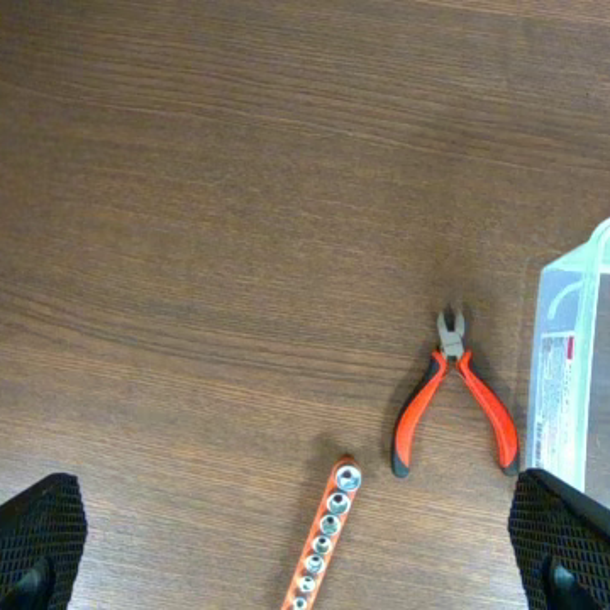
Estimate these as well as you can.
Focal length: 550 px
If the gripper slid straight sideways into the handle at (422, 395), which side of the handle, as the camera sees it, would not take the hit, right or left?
Right
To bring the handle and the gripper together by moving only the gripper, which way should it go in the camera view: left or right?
Right
